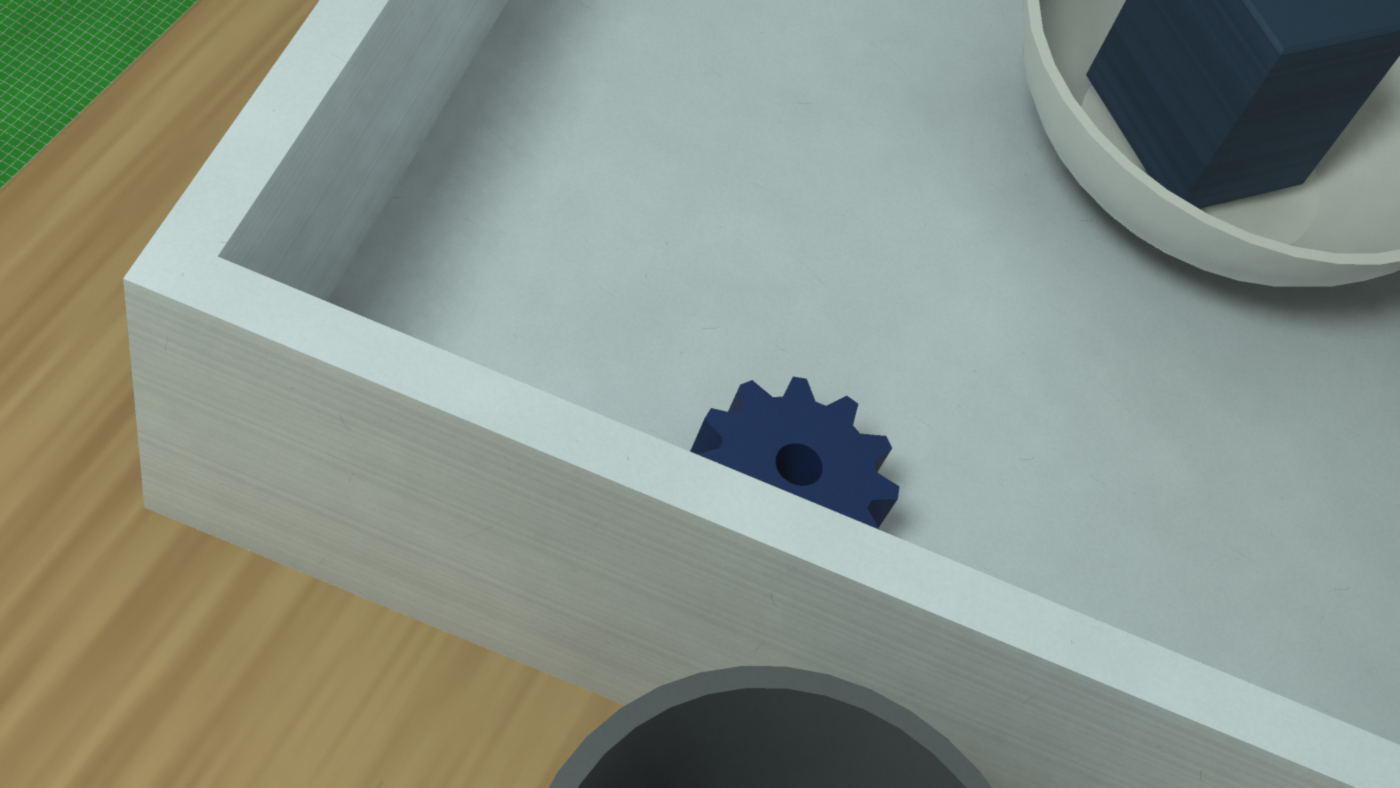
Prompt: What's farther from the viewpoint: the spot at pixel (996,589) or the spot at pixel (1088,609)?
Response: Between the spot at pixel (996,589) and the spot at pixel (1088,609), the more distant from the lens is the spot at pixel (1088,609).

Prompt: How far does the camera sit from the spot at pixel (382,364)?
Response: The spot at pixel (382,364) appears at a camera distance of 26.6cm.

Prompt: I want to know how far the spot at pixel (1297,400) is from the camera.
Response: The estimated depth of the spot at pixel (1297,400) from the camera is 40.3cm.

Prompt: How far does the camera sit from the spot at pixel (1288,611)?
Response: Measured from the camera, the spot at pixel (1288,611) is 36.9cm away.

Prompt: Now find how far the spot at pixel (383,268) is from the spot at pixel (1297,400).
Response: From the spot at pixel (1297,400) to the spot at pixel (383,268) it is 21.6cm.

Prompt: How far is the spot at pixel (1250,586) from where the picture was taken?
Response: As far as I can tell, the spot at pixel (1250,586) is 37.1cm from the camera.

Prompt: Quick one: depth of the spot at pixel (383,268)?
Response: In this image, the depth of the spot at pixel (383,268) is roughly 36.4cm.

